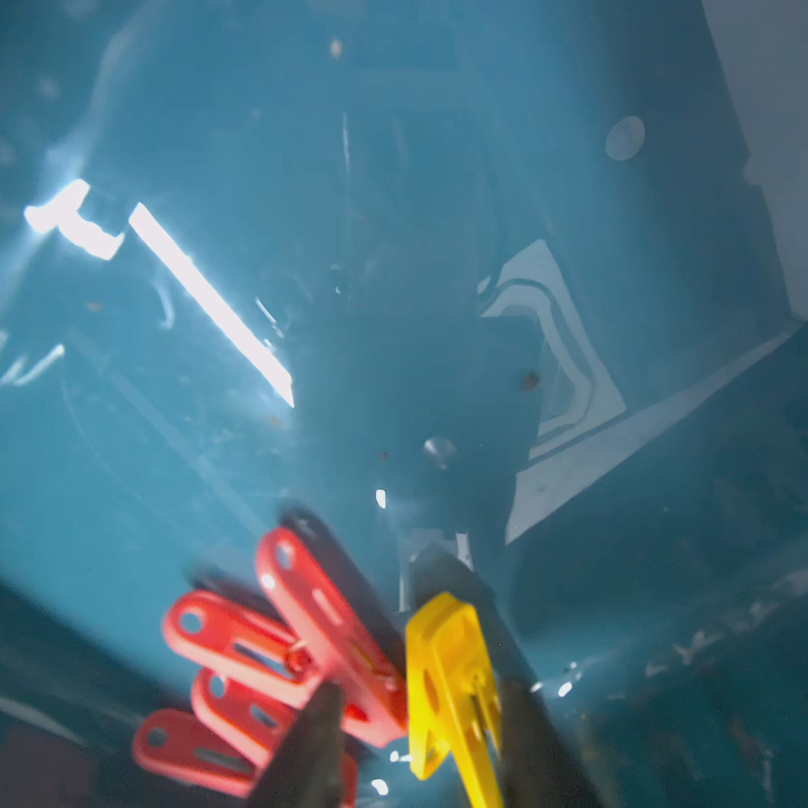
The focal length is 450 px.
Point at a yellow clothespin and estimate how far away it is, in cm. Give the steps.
Position in the image: (453, 697)
Edges: (409, 702), (499, 699)
Size in pixels = √((499 − 409)² + (702 − 699)²) = 90 px
True size ≈ 1.7 cm
Depth = focal length × true size ÷ size in pixels = 450 × 1.7 ÷ 90 = 8.5 cm
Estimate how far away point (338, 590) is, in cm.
8.9
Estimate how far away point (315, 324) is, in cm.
6.7
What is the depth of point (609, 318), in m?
0.067
